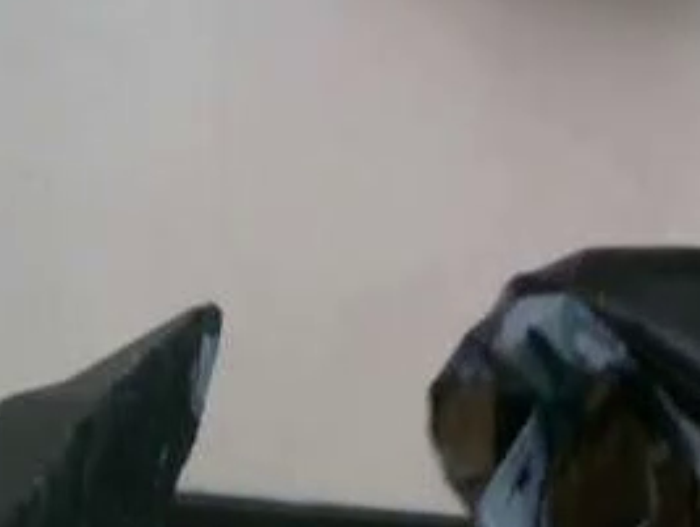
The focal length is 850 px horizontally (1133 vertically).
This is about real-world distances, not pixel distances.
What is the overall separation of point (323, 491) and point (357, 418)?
5.4 cm

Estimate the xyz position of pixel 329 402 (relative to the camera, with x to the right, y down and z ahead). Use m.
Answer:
(-0.012, 0.077, 0.625)

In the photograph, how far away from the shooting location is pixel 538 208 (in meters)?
0.58

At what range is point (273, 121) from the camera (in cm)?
57.1

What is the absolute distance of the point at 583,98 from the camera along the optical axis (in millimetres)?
558

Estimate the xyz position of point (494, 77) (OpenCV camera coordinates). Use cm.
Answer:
(9.6, -9.1, 55.7)

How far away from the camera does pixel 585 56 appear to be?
55.0 centimetres

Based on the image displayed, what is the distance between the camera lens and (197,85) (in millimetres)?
567

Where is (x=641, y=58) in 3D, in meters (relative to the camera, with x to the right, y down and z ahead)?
(0.194, -0.102, 0.549)

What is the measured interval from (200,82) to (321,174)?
0.284ft

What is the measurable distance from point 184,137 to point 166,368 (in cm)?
47.7

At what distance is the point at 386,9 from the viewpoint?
549 millimetres

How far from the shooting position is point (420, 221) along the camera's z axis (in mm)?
585

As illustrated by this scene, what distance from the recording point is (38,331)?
615mm

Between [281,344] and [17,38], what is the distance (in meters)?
0.22

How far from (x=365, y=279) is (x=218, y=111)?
0.13 metres

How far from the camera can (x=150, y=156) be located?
1.904 ft

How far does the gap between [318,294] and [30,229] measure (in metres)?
0.19
